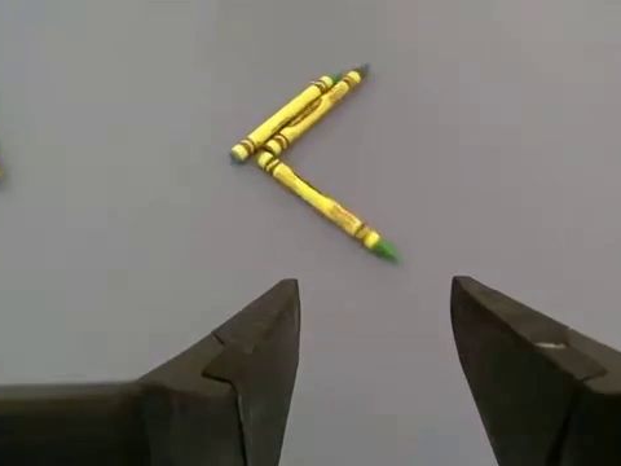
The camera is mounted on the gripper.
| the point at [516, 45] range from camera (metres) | 0.283 |
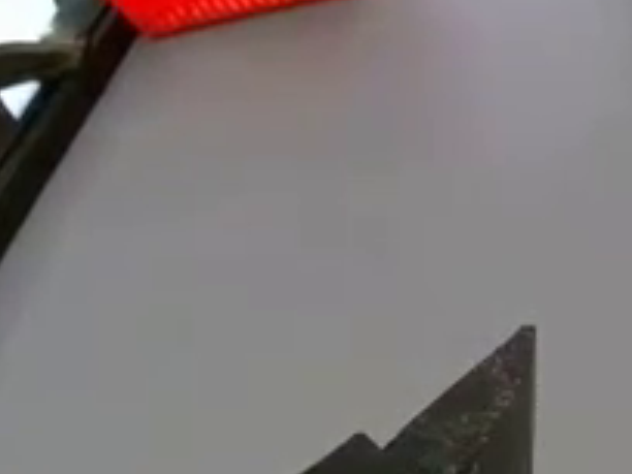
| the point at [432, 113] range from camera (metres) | 0.432 |
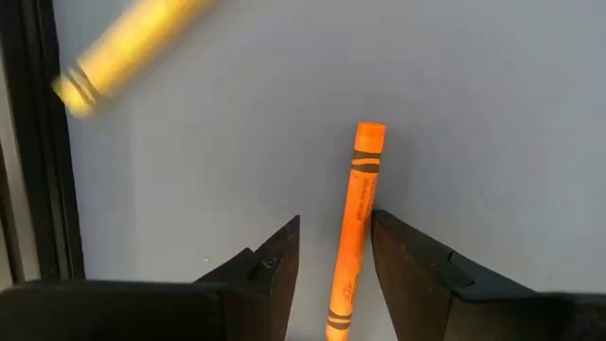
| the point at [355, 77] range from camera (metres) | 0.090 |
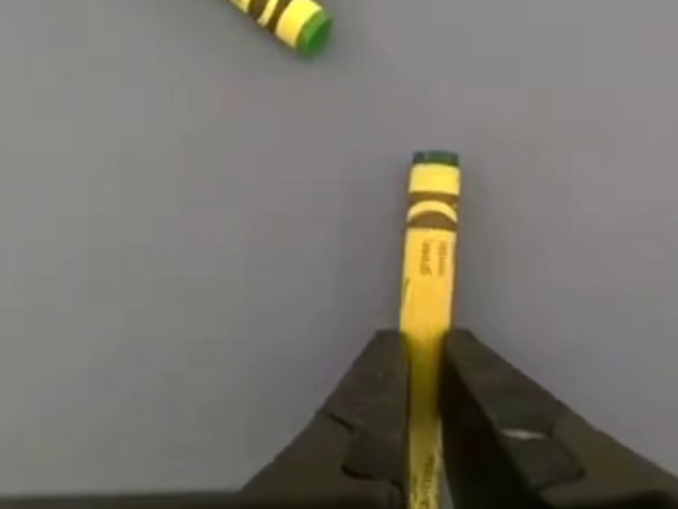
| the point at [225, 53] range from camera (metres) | 0.106 |
